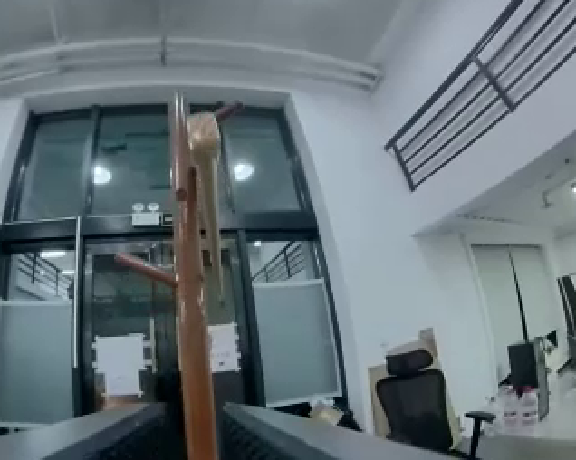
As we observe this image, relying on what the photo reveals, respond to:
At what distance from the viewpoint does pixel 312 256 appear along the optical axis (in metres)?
3.409

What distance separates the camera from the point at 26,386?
1.474 meters

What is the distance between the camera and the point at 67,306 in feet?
6.390

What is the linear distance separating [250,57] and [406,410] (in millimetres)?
4244

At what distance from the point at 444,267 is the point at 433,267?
0.231 m

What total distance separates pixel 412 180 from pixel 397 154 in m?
0.438

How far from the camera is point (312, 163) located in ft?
11.481

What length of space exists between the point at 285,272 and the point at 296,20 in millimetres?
3502

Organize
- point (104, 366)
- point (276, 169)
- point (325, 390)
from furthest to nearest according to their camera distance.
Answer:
point (276, 169) → point (325, 390) → point (104, 366)

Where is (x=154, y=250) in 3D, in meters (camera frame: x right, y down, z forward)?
(-1.318, 0.192, 2.519)

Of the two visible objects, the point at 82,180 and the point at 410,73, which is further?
the point at 410,73

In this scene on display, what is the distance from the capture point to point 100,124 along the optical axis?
3.055 metres

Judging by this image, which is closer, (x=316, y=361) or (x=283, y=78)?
(x=316, y=361)

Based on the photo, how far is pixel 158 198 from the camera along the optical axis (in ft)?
9.684

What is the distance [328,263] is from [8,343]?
3.531 metres

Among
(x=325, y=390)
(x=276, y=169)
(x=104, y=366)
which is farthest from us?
(x=276, y=169)

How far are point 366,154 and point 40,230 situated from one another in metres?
4.128

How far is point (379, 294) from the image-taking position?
3036 mm

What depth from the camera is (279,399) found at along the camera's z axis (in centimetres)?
253.1

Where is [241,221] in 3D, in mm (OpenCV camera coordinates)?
(-498, -95, 3028)

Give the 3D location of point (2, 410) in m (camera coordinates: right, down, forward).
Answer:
(-2.508, 1.666, 1.258)

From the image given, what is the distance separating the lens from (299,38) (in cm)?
388.4

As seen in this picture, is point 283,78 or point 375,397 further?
point 283,78
